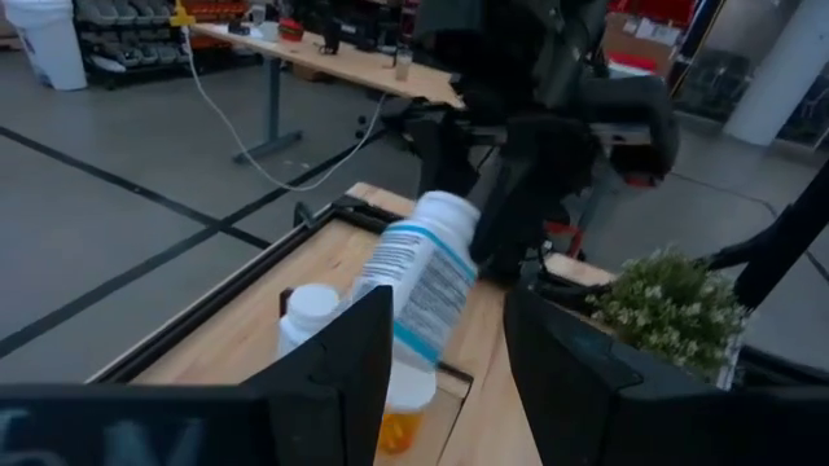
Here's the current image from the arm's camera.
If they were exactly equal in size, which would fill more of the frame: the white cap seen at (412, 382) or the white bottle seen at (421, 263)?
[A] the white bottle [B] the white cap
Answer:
A
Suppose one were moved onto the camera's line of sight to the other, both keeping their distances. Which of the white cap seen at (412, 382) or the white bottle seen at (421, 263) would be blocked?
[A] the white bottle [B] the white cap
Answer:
B
